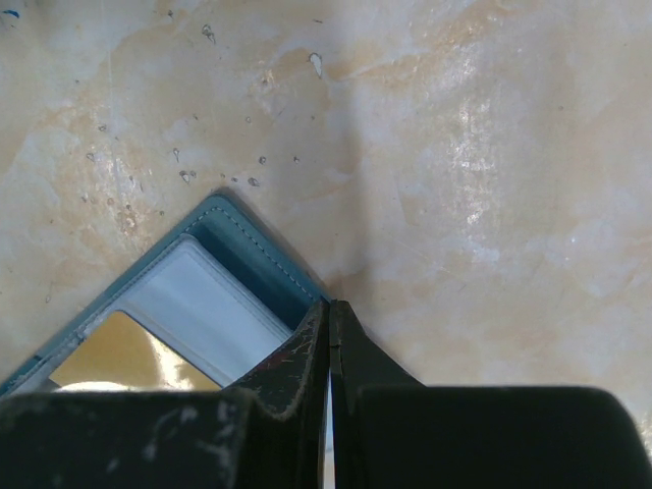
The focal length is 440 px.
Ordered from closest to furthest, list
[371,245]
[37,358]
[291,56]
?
[291,56] → [371,245] → [37,358]

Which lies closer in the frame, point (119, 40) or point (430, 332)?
point (119, 40)

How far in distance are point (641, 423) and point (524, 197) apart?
112 millimetres

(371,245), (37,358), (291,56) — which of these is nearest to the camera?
(291,56)

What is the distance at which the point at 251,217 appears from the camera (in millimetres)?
141

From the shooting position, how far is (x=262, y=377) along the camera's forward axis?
0.083 m

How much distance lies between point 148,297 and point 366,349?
0.088 meters

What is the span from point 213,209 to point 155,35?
5.1 cm

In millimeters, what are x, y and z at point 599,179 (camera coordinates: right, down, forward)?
(83, -20, 129)

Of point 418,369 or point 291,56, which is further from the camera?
point 418,369

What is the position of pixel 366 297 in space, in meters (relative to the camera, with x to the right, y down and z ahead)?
(0.014, 0.018, 0.151)

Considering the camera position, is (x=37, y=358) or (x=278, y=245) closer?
(x=278, y=245)

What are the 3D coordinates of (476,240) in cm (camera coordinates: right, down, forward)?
(4.8, -0.1, 14.0)

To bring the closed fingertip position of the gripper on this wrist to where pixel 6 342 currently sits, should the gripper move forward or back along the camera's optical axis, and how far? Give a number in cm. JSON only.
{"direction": "forward", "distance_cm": 1.9}

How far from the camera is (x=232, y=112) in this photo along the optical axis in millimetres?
129

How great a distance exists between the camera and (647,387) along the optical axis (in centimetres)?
15.9

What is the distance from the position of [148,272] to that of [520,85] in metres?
0.129

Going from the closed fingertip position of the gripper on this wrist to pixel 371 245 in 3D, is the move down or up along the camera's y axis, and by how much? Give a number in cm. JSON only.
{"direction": "up", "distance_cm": 2.1}

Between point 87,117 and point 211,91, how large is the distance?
0.039 metres

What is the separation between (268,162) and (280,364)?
6.6cm

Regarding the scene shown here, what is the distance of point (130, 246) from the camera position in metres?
0.149

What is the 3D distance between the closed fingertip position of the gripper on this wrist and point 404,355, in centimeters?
3.4

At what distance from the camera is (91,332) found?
161mm

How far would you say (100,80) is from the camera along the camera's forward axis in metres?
0.128

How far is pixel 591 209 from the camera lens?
13.3 centimetres

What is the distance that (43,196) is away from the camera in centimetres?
14.3

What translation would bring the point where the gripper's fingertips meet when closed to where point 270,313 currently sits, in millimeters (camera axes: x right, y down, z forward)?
(-21, 2, 2)
